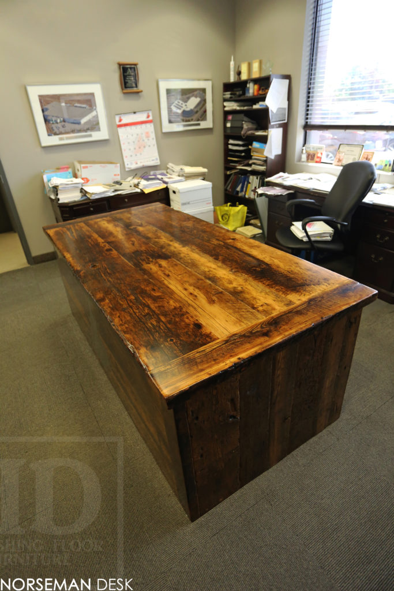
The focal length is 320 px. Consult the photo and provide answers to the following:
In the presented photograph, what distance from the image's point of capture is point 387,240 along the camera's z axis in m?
2.50

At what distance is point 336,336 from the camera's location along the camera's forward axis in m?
1.35

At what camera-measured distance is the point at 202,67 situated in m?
3.97

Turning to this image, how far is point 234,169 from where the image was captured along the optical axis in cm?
446

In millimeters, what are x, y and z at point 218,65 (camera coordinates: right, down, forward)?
(269, -2898, 4074)

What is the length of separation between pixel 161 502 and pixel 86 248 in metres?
1.39

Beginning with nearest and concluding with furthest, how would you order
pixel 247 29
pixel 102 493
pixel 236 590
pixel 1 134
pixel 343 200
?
pixel 236 590 → pixel 102 493 → pixel 343 200 → pixel 1 134 → pixel 247 29

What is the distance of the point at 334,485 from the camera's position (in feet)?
4.63

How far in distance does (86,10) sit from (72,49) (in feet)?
1.26

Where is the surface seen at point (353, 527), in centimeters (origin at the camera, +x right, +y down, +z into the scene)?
(61, 91, 127)

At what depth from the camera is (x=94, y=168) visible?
3.57 meters

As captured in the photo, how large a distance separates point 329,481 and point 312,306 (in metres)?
0.82

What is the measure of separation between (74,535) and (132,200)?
310cm

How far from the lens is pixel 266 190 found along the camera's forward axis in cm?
334

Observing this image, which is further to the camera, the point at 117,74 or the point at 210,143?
the point at 210,143

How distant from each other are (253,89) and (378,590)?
4.20m

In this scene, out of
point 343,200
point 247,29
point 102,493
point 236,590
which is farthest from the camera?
point 247,29

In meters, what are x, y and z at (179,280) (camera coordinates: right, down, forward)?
(-0.08, -0.07, 1.49)

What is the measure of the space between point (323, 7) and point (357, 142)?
1333mm

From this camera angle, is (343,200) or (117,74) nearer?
(343,200)

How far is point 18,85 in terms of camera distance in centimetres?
308

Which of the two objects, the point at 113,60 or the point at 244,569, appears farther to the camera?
the point at 113,60

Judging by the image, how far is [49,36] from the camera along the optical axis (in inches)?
121
